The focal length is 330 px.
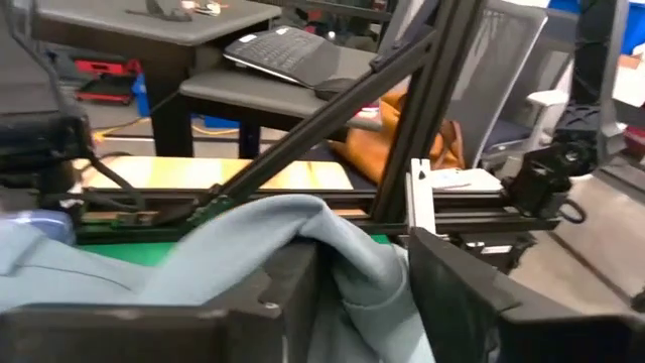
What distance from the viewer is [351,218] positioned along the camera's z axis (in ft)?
1.31

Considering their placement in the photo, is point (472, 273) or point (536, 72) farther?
point (536, 72)

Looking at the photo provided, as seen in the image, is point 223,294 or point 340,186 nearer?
point 223,294

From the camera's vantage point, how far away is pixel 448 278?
7.3 cm

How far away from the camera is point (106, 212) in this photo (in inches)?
13.36

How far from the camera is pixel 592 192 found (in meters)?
2.50

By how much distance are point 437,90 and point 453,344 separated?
10.79 inches

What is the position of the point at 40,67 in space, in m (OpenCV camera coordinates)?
(-0.219, -0.091, 0.248)

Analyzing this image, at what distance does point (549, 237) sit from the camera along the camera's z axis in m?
1.93

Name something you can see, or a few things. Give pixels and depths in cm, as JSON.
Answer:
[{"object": "grey-blue garment", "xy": [352, 251], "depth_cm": 8.6}]

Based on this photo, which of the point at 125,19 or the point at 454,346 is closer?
the point at 454,346

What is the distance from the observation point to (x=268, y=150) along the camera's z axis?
0.32m

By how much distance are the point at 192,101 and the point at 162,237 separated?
0.33m

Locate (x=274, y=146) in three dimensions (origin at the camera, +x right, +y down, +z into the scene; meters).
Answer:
(-0.050, -0.037, 0.320)

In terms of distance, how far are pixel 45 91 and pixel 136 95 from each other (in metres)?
2.44

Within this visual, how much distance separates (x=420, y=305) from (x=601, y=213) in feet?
9.43

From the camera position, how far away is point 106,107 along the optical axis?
7.414 feet

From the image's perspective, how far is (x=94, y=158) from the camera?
298 mm
